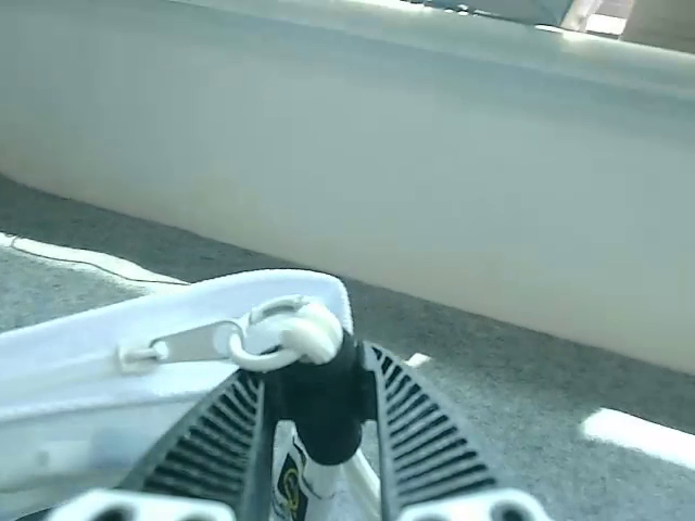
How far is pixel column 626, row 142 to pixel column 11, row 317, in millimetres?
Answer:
535 mm.
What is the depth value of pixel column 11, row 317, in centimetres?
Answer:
41.0 cm.
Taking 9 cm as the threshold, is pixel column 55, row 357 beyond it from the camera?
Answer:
Yep.
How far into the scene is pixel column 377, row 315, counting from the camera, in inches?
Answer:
19.3 in.
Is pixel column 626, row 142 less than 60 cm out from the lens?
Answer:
Yep.
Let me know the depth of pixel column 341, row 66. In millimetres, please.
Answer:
458 mm.
